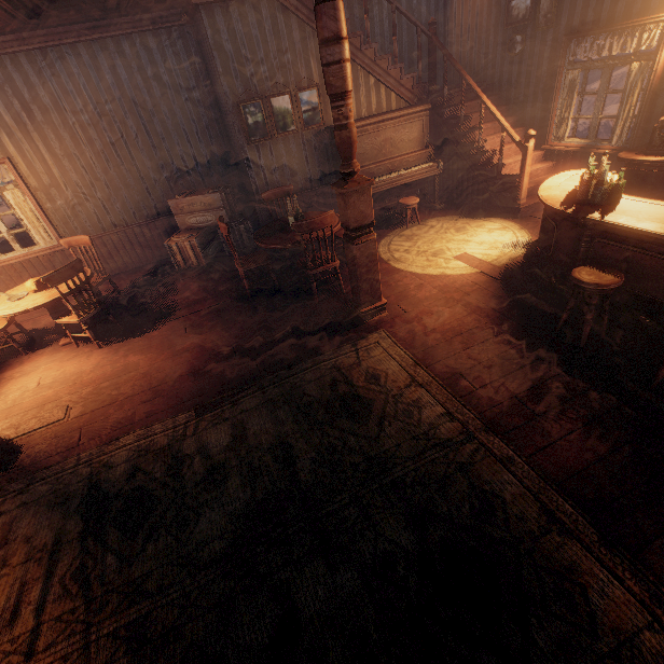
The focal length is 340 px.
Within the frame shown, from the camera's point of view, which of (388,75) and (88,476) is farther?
(388,75)

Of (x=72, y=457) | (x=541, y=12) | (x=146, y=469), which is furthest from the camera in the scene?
(x=541, y=12)

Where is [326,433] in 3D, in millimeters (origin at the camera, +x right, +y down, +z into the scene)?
(-54, 916, 3067)

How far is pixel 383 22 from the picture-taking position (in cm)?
732

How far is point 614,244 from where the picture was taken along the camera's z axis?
11.3ft

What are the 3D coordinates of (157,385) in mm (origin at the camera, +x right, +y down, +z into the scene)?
(-2087, 648, 4117)

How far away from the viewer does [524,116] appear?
686cm

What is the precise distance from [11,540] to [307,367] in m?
2.87

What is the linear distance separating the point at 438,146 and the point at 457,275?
13.5 feet

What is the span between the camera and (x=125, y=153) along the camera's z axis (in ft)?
21.9

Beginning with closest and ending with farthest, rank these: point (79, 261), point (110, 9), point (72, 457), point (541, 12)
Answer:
point (72, 457) < point (79, 261) < point (110, 9) < point (541, 12)

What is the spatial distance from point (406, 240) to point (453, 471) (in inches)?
178

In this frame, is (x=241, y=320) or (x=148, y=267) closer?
(x=241, y=320)

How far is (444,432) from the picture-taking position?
113 inches

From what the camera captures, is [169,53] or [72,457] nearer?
[72,457]

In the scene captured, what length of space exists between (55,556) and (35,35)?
7439 millimetres

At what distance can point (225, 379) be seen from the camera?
3.98 m

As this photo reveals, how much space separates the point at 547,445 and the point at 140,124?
320 inches

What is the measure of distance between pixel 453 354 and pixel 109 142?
7223 mm

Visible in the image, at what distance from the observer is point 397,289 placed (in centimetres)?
495

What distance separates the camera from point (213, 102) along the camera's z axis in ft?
22.5

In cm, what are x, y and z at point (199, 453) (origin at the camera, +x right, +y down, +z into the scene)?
(-121, 112, 313)

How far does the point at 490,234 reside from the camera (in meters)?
5.82
